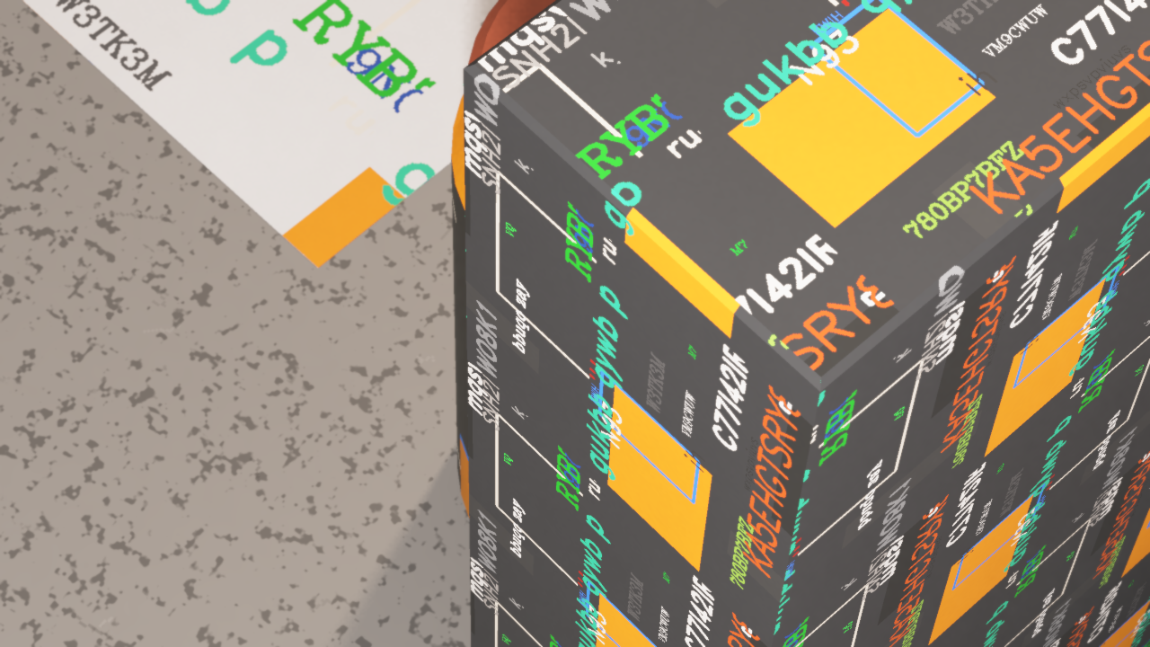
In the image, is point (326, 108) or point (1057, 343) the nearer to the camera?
point (1057, 343)

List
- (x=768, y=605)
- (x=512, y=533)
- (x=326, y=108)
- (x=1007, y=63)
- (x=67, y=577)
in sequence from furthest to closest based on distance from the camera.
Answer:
(x=326, y=108), (x=67, y=577), (x=512, y=533), (x=768, y=605), (x=1007, y=63)

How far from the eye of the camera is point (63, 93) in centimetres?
63.0

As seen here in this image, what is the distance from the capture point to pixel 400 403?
594 millimetres

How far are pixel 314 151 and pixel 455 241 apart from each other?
13.0 centimetres

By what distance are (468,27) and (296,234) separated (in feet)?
0.206

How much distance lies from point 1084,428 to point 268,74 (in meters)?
0.303

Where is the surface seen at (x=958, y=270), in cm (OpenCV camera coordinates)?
(3.7, -0.5, 28.8)

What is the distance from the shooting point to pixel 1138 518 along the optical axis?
1.399ft

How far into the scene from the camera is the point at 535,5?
47.9 centimetres

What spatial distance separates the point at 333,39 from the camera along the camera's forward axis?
25.15 inches

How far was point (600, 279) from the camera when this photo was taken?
304 mm

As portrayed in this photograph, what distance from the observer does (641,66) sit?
0.979 feet

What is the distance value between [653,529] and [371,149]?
0.983 ft

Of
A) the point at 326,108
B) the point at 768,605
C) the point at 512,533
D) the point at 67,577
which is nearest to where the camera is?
the point at 768,605

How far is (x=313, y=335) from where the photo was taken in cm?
60.2

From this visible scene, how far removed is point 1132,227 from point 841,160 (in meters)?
0.044

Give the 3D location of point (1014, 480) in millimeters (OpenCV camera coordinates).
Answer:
(52, 19, 358)

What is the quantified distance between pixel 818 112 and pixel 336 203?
33.0 centimetres

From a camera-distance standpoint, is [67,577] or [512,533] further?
[67,577]

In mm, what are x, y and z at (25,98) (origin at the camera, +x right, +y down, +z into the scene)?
(-115, -47, 629)

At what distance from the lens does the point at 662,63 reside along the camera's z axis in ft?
0.979
